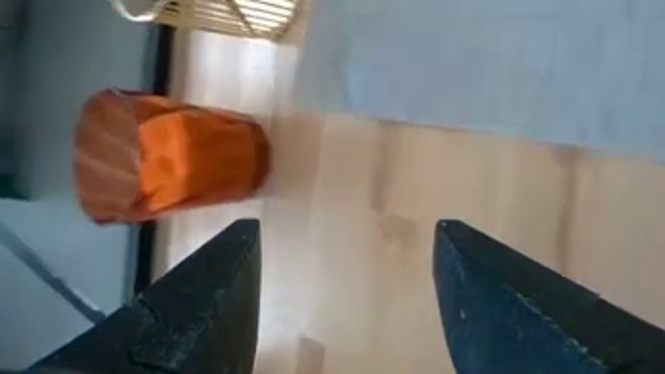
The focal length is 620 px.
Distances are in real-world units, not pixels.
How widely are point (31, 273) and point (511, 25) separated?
2.730 m

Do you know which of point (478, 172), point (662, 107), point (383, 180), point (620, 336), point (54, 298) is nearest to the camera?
point (620, 336)

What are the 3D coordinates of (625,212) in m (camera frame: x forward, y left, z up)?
(0.284, -0.129, -0.011)

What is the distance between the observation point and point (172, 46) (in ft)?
1.692

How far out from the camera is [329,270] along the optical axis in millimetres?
406

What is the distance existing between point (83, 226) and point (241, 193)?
84.26 inches

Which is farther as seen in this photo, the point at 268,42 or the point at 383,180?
the point at 268,42

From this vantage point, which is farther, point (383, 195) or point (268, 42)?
point (268, 42)

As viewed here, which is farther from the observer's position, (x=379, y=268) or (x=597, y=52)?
(x=379, y=268)

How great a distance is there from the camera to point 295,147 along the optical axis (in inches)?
16.63

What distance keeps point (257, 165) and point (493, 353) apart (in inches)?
14.05

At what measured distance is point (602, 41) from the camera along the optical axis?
0.287 meters

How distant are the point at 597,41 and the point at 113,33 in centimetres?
217.0

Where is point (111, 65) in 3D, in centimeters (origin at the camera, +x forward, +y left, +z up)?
(220.2, 81.3, 44.7)

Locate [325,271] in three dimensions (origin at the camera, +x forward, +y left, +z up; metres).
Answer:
(0.407, 0.005, -0.054)

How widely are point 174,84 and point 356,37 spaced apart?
0.200m

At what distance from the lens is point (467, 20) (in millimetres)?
332

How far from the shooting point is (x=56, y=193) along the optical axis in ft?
8.242

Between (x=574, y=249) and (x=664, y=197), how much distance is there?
0.151 ft

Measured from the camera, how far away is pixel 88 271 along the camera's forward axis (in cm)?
234.4

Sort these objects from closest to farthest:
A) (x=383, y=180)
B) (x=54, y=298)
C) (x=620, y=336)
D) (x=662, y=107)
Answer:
(x=620, y=336) < (x=662, y=107) < (x=383, y=180) < (x=54, y=298)

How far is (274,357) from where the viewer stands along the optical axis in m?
0.443

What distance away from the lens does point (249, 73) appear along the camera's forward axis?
45.3 centimetres
